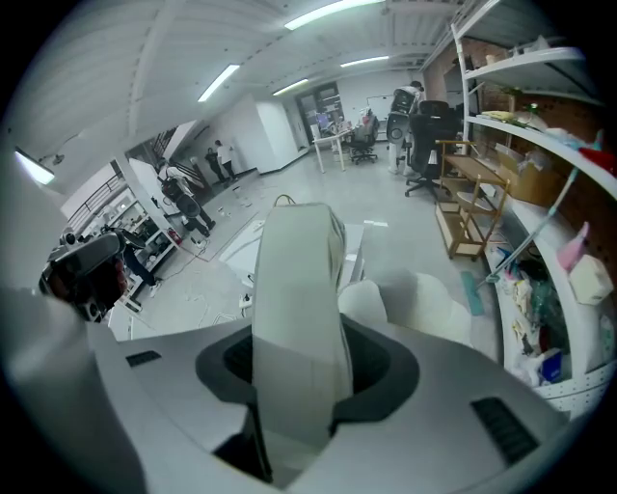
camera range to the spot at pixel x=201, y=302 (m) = 1.33
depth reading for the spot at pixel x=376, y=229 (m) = 1.45
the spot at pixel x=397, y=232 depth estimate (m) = 1.34
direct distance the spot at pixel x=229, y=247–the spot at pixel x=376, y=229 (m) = 1.42
